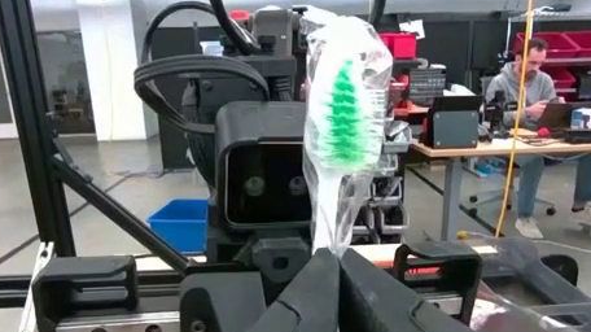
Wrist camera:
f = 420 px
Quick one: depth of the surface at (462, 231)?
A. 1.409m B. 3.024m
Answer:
B.
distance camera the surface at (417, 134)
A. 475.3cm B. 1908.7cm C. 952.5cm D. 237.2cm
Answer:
D.
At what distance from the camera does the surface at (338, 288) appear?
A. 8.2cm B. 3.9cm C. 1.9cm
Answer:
A.
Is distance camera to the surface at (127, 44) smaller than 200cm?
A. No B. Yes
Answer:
A.
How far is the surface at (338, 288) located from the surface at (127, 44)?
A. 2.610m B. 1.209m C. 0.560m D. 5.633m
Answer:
D.
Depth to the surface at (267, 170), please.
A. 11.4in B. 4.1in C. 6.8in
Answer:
C.
